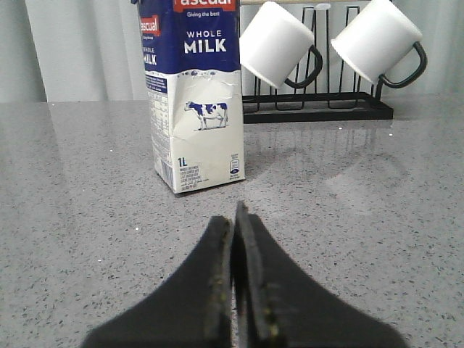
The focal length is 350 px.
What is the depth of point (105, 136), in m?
0.51
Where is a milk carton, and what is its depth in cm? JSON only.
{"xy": [189, 35], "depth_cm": 28.9}
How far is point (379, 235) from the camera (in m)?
0.27
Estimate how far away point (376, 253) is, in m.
0.25
